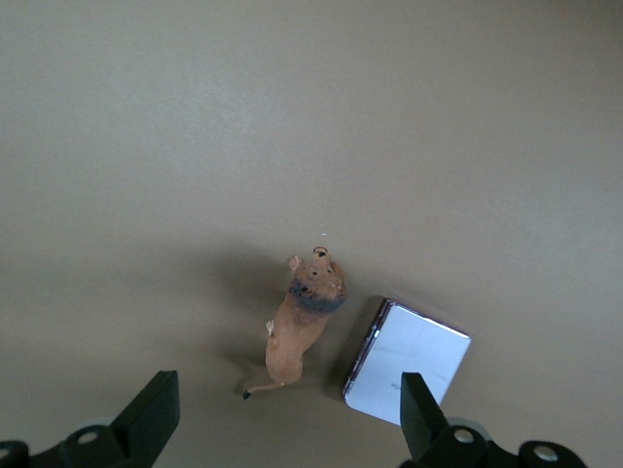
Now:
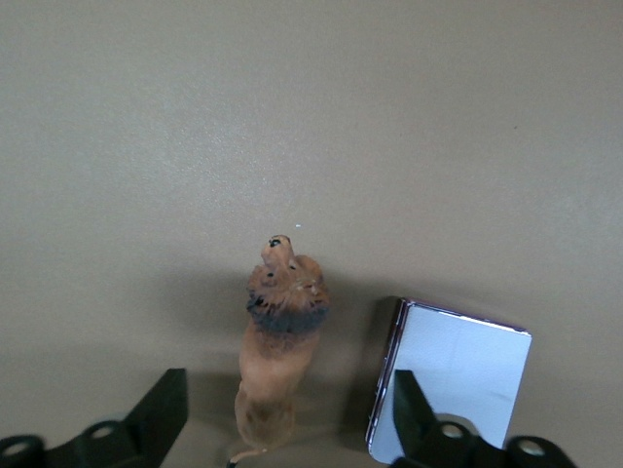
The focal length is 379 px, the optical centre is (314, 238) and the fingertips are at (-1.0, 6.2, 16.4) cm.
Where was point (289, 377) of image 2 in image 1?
[308, 339]
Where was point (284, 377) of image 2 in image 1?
[306, 338]
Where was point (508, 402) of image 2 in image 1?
[445, 382]
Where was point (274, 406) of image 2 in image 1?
[295, 356]
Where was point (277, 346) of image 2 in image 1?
[307, 318]
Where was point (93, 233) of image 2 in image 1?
[174, 213]
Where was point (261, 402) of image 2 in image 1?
[287, 352]
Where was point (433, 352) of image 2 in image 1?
[401, 339]
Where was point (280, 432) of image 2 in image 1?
[295, 374]
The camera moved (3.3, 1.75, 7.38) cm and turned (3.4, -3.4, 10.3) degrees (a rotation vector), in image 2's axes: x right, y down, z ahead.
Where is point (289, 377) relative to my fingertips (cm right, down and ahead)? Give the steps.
In image 1: (308, 339)
Lens distortion: small
Corrected for the turn = (308, 339) rotated by (-3.4, 3.4, -10.3) degrees = (351, 361)
Shift in x = 351 - 289 = 62 px
Pixels from centre = 351 - 314 = 37 px
Depth = (focal length * move right - pixels from centre * move ahead) / shift = (379 * 3.3 - 37 * 7.38) / 62 = (1250.7 - 273.06) / 62 = 977.64 / 62 = 15.8 cm
Right of the camera = (x - centre x) * depth / focal length = (289 - 314) * 15.8 / 379 = -1.0 cm
Down from the camera = (y - centre y) * depth / focal length = (377 - 238) * 15.8 / 379 = 5.8 cm
From the fingertips = (right, down, depth) - fingertips = (-1.0, 5.8, 15.8) - (-1.0, 6.2, 16.4) = (0.0, -0.4, -0.6) cm
Would closing now pinch that exact spot? yes
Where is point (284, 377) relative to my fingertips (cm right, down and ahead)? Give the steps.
In image 1: (306, 338)
Lens distortion: small
Corrected for the turn = (306, 338) rotated by (-3.4, 3.4, -10.3) degrees = (349, 360)
Shift in x = 349 - 284 = 65 px
Pixels from centre = 349 - 314 = 35 px
Depth = (focal length * move right - pixels from centre * move ahead) / shift = (379 * 3.3 - 35 * 7.38) / 65 = (1250.7 - 258.3) / 65 = 992.4 / 65 = 15.3 cm
Right of the camera = (x - centre x) * depth / focal length = (284 - 314) * 15.3 / 379 = -1.2 cm
Down from the camera = (y - centre y) * depth / focal length = (377 - 238) * 15.3 / 379 = 5.6 cm
From the fingertips = (right, down, depth) - fingertips = (-1.2, 5.6, 15.3) - (-1.0, 6.2, 16.4) = (-0.2, -0.6, -1.1) cm
Would closing now pinch that exact spot? yes
